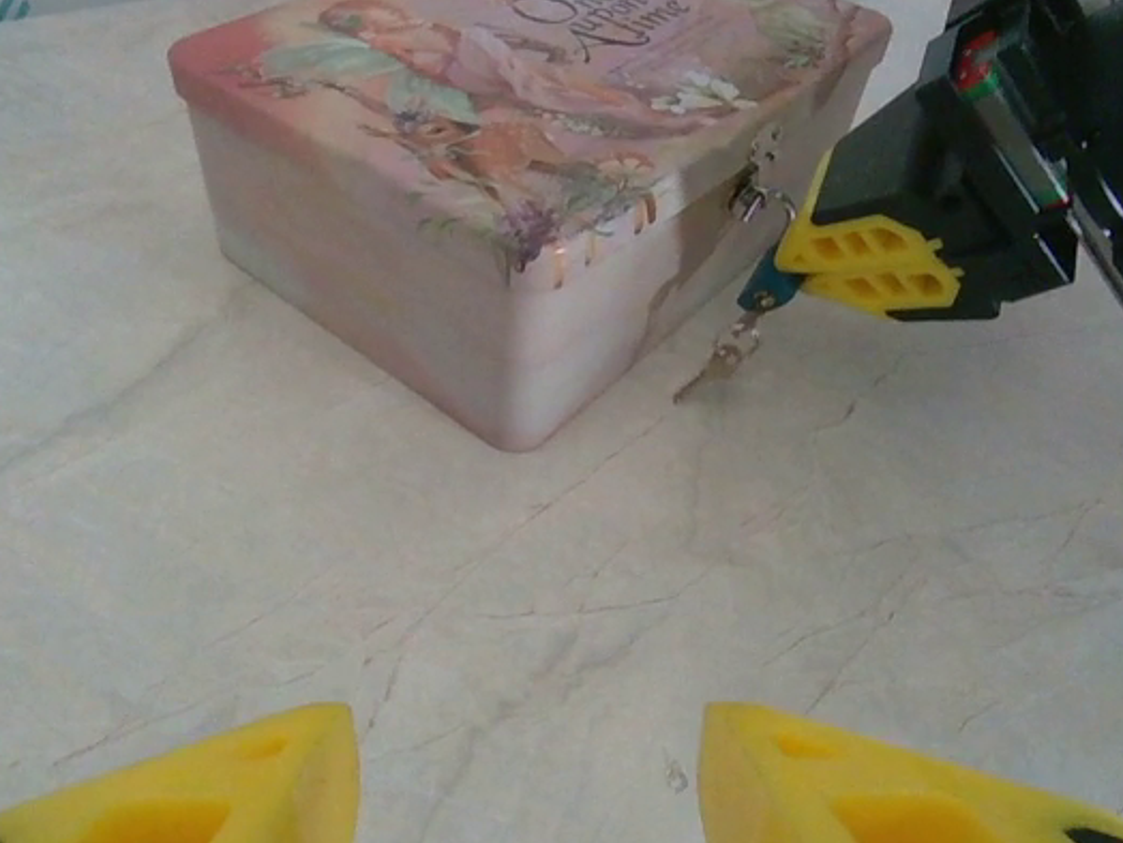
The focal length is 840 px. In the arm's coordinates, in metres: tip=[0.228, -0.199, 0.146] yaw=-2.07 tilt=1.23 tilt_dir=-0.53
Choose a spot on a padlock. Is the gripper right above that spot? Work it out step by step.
Padlock: pixel (770, 290)
Where the gripper would land: below the picture
Gap right in the picture ~ 0.092 m
Gap up in the picture ~ 0.193 m
Picture right, in the arm's axes = (cos(yaw), sin(yaw)) = (cos(-2.07), sin(-2.07)) = (-0.479, -0.878)
Picture up, in the arm's axes = (-sin(yaw), cos(yaw)) = (0.878, -0.479)
Move = gap right * picture right + gap up * picture up = 0.092 * (-0.479, -0.878) + 0.193 * (0.878, -0.479) = (0.125, -0.173) m
Goal = tip + move = (0.228, -0.199) + (0.125, -0.173) = (0.353, -0.372) m
Distance to move = sqrt(0.125**2 + (-0.173)**2) = 0.213 m
Lined up (within 0.02 m)? 0.213 >= 0.02, so no
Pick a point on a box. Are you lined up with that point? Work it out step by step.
Box: pixel (491, 149)
Where the gripper would land: below the picture
Gap right in the picture ~ -0.005 m
Gap up in the picture ~ 0.208 m
Picture right, in the arm's axes = (cos(yaw), sin(yaw)) = (cos(-2.07), sin(-2.07)) = (-0.479, -0.878)
Picture up, in the arm's axes = (-sin(yaw), cos(yaw)) = (0.878, -0.479)
Move = gap right * picture right + gap up * picture up = -0.005 * (-0.479, -0.878) + 0.208 * (0.878, -0.479) = (0.185, -0.095) m
Goal = tip + move = (0.228, -0.199) + (0.185, -0.095) = (0.413, -0.294) m
Distance to move = sqrt(0.185**2 + (-0.095)**2) = 0.208 m
Lined up (within 0.02 m)? 0.208 >= 0.02, so no
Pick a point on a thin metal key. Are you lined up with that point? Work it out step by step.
Thin metal key: pixel (723, 363)
Where the gripper would land: below the picture
Gap right in the picture ~ 0.084 m
Gap up in the picture ~ 0.196 m
Picture right, in the arm's axes = (cos(yaw), sin(yaw)) = (cos(-2.07), sin(-2.07)) = (-0.479, -0.878)
Picture up, in the arm's axes = (-sin(yaw), cos(yaw)) = (0.878, -0.479)
Move = gap right * picture right + gap up * picture up = 0.084 * (-0.479, -0.878) + 0.196 * (0.878, -0.479) = (0.132, -0.168) m
Goal = tip + move = (0.228, -0.199) + (0.132, -0.168) = (0.360, -0.367) m
Distance to move = sqrt(0.132**2 + (-0.168)**2) = 0.214 m
Lined up (within 0.02 m)? 0.214 >= 0.02, so no
